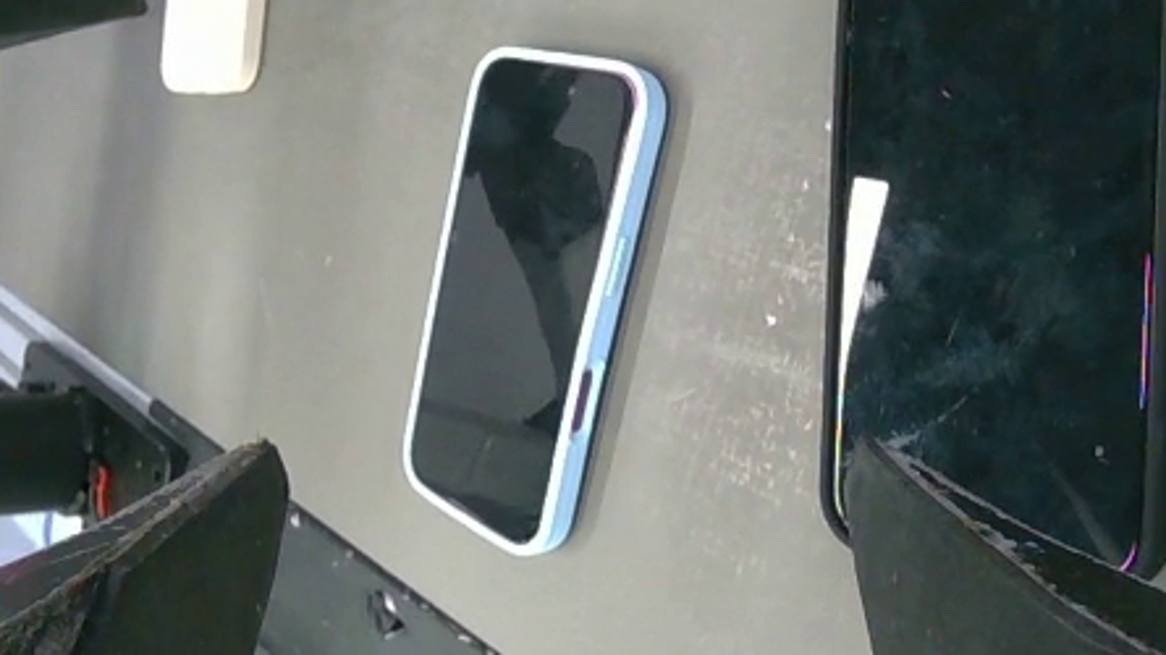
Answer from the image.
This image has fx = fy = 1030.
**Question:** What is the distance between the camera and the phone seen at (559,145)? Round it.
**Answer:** 31 cm

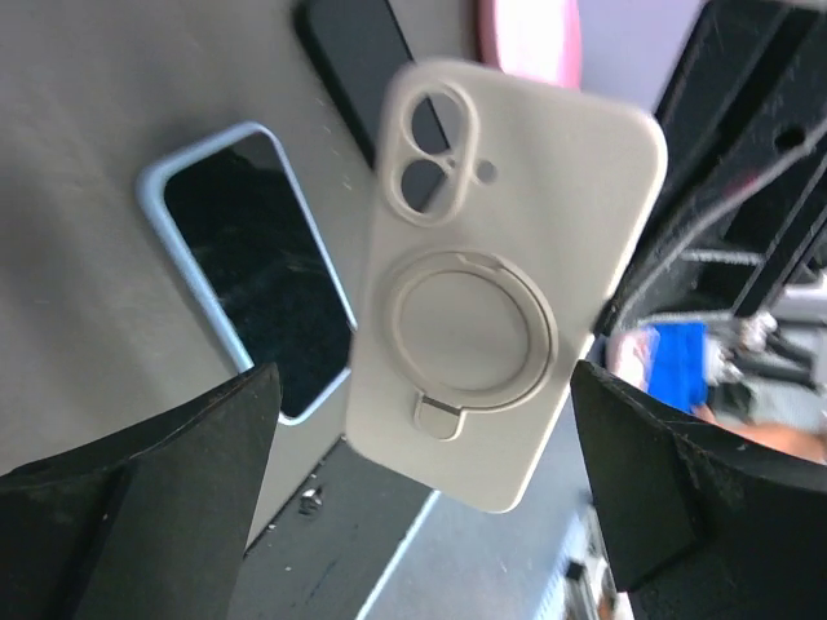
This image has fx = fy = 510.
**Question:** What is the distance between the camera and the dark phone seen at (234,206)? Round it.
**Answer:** 24 cm

